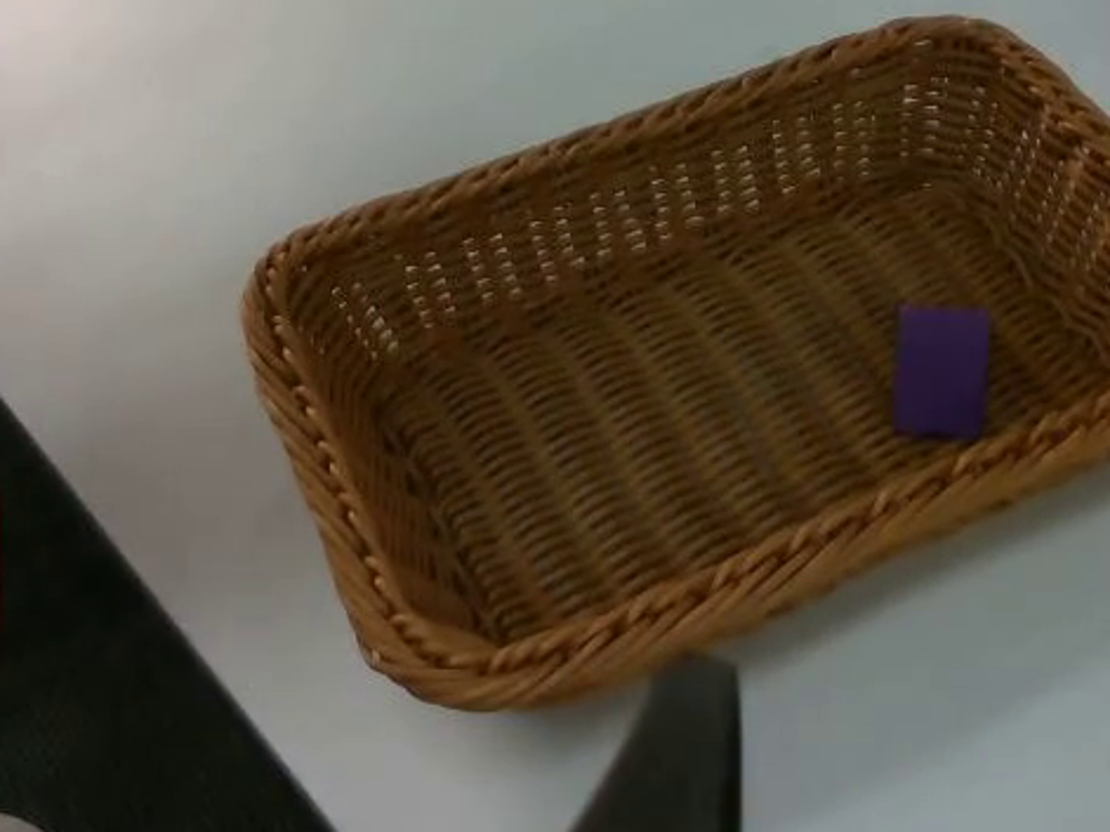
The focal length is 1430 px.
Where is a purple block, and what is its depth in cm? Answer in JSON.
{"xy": [941, 366], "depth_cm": 46.9}
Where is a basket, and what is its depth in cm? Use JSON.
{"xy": [748, 102], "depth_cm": 52.1}
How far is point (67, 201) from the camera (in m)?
0.58
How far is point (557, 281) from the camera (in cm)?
52.2
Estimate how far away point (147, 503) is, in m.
0.48
